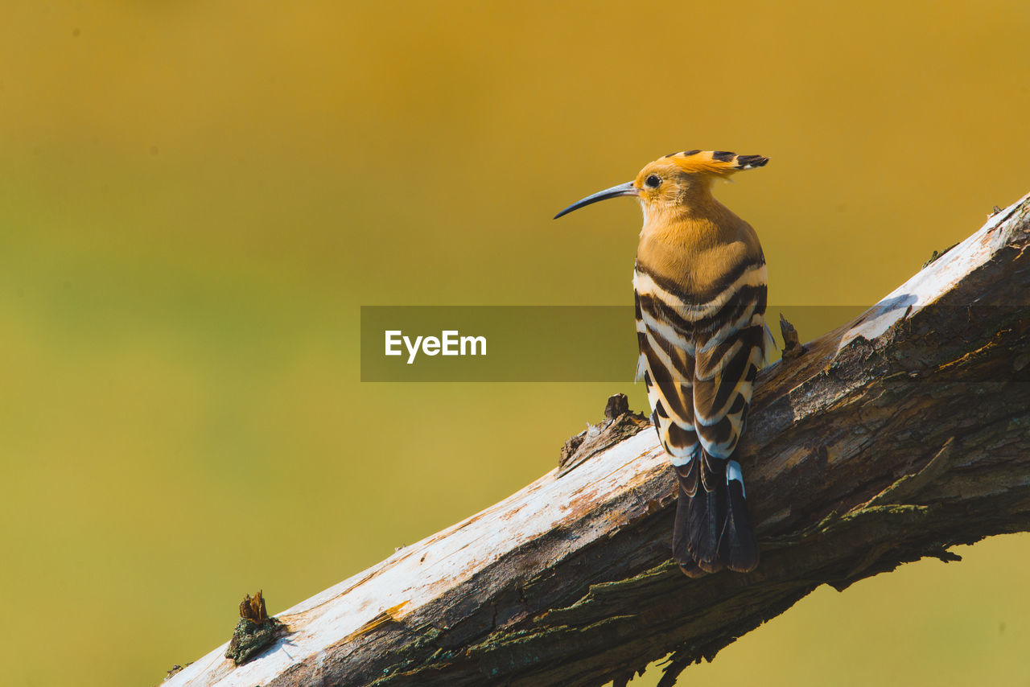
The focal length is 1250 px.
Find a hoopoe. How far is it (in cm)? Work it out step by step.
Position in the image: (698, 345)
Opposite edges: (685, 154), (716, 570)
Apparent span = sqrt((716 - 685)^2 + (570 - 154)^2) = 417 px
Physical span ≈ 23.0 cm
Distance = focal length * physical span / apparent span = 1250 * 23.0 / 417 = 68.9 cm
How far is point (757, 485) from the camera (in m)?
0.653
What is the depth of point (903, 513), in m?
0.631
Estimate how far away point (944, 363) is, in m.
0.630
